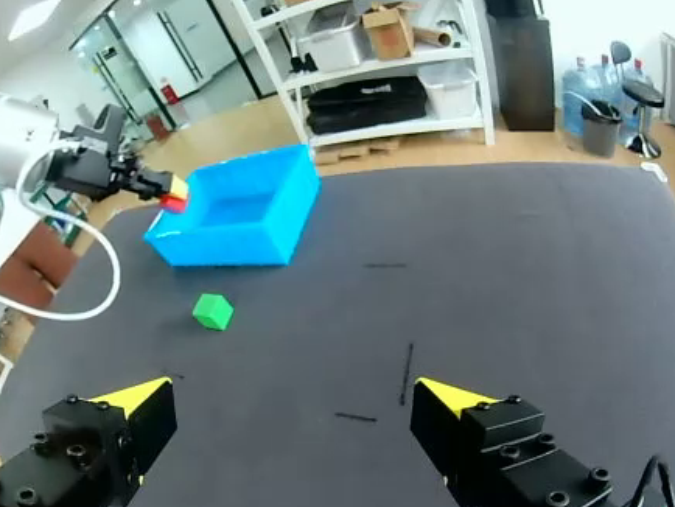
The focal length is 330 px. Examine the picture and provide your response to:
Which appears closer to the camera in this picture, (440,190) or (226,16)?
(440,190)

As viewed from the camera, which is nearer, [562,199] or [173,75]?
[562,199]

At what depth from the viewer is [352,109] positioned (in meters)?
1.808

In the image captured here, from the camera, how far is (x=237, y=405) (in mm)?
288

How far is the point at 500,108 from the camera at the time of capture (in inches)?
68.59

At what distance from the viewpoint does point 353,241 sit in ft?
1.295

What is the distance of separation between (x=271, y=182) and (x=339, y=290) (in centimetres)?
24.0

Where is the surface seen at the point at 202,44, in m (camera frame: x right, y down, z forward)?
(-1.496, -2.499, 3.065)

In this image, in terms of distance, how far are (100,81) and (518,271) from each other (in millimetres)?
5223

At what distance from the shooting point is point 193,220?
51.3cm

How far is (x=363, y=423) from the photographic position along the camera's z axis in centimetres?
24.4

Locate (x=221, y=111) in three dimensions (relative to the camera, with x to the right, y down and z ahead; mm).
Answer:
(-1392, -1792, 3642)

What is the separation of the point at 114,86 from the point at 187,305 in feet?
15.216

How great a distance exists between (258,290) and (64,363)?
0.403m

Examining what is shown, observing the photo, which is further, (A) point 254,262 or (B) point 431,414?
(A) point 254,262

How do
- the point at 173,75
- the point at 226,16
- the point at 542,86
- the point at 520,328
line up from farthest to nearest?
the point at 173,75, the point at 226,16, the point at 542,86, the point at 520,328

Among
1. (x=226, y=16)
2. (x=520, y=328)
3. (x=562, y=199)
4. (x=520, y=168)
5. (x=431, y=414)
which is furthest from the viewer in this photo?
(x=226, y=16)

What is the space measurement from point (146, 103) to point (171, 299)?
4.454 m

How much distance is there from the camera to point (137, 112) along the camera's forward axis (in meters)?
3.613

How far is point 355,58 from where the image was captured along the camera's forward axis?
4.785 ft

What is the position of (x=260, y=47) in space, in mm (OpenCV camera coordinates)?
(-394, -1153, 1535)

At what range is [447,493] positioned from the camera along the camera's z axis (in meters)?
0.183

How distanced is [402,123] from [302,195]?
5.056 ft
